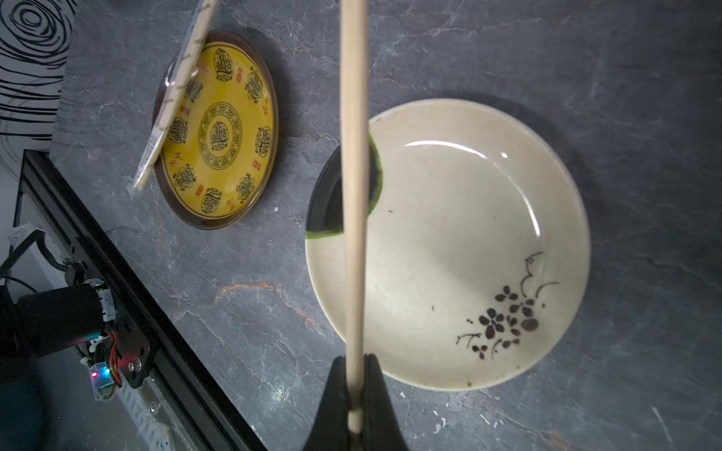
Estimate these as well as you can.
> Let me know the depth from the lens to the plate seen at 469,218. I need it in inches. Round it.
around 6 in
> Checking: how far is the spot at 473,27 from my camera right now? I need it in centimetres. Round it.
around 14 cm
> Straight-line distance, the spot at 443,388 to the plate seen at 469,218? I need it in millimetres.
around 89 mm
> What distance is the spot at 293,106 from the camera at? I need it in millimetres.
around 195 mm
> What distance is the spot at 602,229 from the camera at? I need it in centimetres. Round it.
around 12 cm
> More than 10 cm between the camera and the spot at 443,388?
yes
